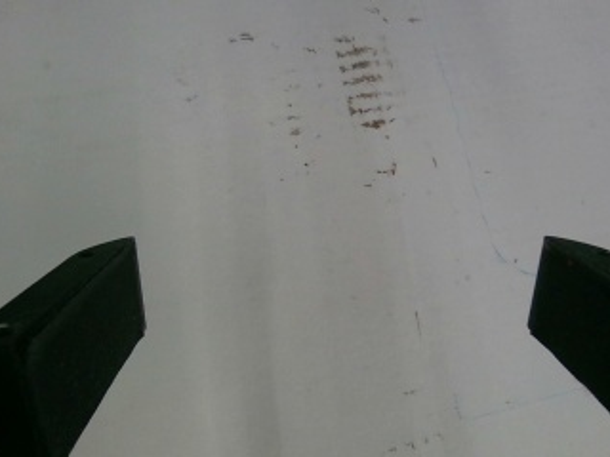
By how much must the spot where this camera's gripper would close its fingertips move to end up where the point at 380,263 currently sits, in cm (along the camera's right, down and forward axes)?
(3.9, 1.5, 14.3)

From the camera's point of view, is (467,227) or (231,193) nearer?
(231,193)

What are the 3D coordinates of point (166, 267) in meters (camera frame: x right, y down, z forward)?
(-0.078, 0.022, 0.231)

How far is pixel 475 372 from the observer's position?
0.821 ft

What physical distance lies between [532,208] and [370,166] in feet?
0.39

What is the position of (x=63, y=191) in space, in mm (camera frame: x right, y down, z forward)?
(-136, -21, 230)

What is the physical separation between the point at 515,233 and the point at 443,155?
7.1cm

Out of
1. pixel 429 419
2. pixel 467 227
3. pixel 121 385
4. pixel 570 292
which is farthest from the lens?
pixel 467 227

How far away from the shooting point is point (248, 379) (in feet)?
0.74

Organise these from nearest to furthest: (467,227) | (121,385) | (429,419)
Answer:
(121,385), (429,419), (467,227)

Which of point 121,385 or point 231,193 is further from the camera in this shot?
point 231,193

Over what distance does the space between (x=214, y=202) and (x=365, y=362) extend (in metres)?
0.13

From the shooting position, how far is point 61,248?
0.22m

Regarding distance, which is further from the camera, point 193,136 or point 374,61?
point 374,61

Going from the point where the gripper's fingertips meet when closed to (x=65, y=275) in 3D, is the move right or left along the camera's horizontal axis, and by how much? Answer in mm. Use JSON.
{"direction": "left", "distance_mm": 51}

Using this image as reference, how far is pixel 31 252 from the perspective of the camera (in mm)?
220

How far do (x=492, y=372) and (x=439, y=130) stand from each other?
16.0cm

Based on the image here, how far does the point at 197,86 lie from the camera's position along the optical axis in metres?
0.26

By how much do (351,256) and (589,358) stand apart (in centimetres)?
17.4

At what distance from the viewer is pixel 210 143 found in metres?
0.25

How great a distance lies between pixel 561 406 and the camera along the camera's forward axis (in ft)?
0.84

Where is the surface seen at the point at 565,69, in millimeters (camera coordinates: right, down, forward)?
(201, -123, 321)

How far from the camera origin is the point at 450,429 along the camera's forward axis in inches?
9.41

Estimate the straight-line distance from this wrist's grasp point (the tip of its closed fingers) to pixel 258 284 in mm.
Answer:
133

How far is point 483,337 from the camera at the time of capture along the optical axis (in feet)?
0.84

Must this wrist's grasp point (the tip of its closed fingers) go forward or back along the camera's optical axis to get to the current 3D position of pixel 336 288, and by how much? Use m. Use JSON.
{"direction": "forward", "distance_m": 0.134}

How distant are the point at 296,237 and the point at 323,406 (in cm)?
9.7
